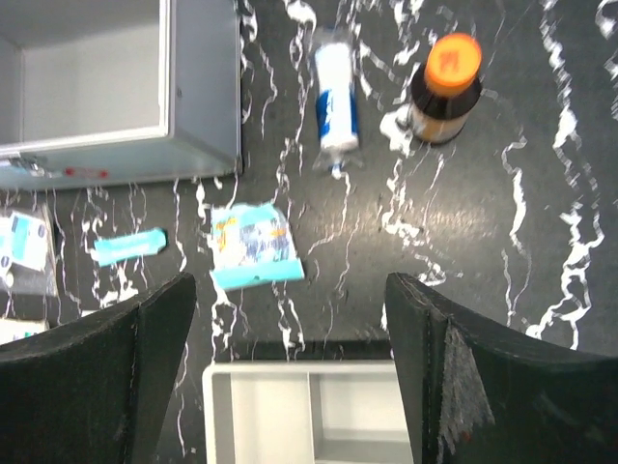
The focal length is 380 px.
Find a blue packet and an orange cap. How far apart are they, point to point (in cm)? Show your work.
Blue packet: pixel (254, 251), depth ≈ 32.3 cm
Orange cap: pixel (454, 62), depth ≈ 21.2 cm
Gap across the image ≈ 17.0 cm
Depth gap = 32.3 − 21.2 = 11.1 cm
Total distance = √(gap across the image² + depth gap²) = √(17.0² + 11.1²) = 20.3 cm
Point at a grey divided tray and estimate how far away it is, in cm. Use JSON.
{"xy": [307, 411], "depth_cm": 31.8}
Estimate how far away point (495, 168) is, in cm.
29.7
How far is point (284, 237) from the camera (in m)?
0.320
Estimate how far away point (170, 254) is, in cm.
35.4
